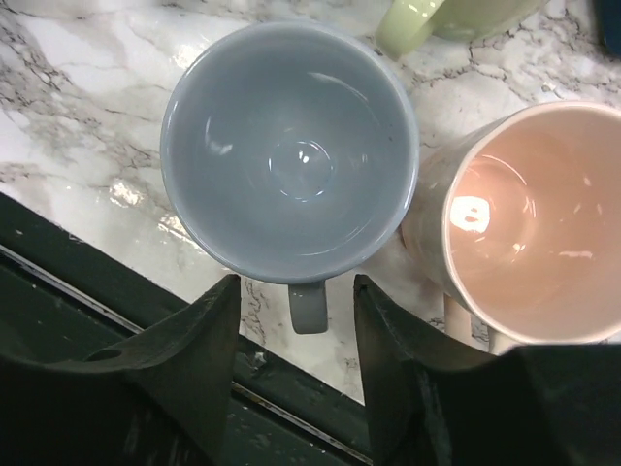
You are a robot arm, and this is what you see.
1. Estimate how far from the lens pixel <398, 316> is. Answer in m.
0.100
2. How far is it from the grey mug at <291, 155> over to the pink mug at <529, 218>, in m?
0.150
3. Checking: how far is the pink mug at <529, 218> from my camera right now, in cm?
21.8
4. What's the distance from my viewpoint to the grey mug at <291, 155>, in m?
0.154
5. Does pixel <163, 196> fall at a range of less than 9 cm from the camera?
no
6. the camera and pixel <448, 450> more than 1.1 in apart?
yes
